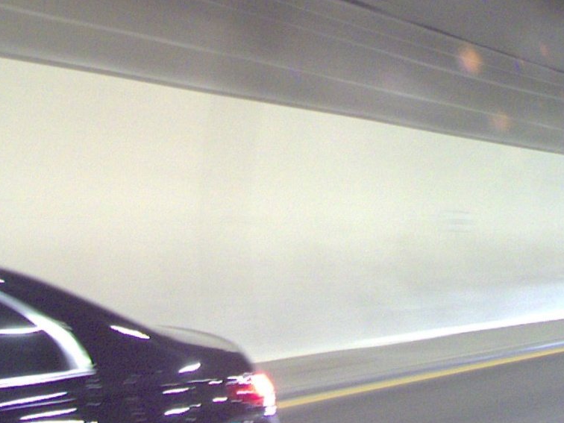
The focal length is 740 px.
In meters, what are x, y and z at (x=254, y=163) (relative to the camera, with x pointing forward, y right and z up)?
(8.90, -0.35, 0.56)

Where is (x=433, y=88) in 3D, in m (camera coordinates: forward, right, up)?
(10.77, 2.12, 1.67)

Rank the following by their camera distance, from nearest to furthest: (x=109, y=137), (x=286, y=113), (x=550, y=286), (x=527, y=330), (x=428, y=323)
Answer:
(x=109, y=137) < (x=286, y=113) < (x=428, y=323) < (x=527, y=330) < (x=550, y=286)

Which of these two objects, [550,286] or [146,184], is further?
[550,286]

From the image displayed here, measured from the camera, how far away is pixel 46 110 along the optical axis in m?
6.90

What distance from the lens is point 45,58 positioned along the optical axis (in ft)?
22.2

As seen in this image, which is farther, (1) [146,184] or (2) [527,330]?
(2) [527,330]

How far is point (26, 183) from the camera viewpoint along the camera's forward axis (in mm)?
6864

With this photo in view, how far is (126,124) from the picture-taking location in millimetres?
7542

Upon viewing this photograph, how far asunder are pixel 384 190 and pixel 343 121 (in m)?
1.40

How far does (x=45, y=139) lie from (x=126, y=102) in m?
0.97

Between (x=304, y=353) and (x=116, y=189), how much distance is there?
3110mm

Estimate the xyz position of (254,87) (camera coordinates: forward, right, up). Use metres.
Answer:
(8.57, -0.33, 1.37)

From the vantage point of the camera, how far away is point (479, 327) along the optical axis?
12.0 m

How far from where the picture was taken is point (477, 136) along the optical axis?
12.1 m

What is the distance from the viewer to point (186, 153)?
8.17 meters

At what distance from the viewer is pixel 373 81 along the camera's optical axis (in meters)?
9.92

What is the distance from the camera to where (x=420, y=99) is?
1071cm

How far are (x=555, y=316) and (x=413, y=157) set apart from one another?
4925 mm

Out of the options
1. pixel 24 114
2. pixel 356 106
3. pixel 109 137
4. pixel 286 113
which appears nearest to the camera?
pixel 24 114

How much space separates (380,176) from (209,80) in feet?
11.3

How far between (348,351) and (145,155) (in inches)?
142

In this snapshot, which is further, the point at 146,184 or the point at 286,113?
the point at 286,113
